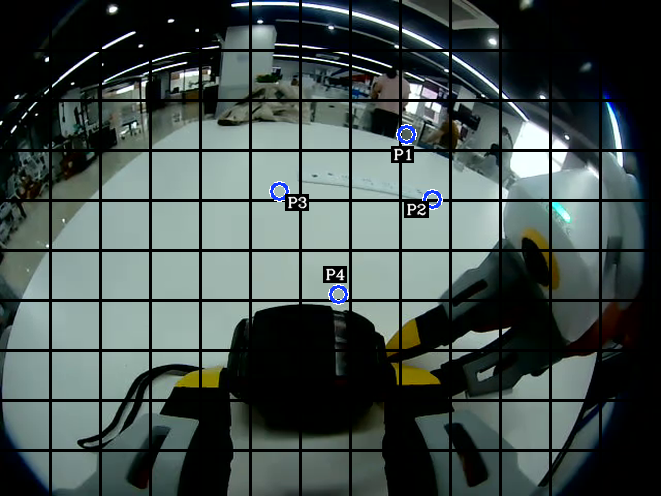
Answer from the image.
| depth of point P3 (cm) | 32.1 |
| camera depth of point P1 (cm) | 259.0 |
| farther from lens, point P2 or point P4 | point P2 |
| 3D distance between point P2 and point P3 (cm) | 32.2 |
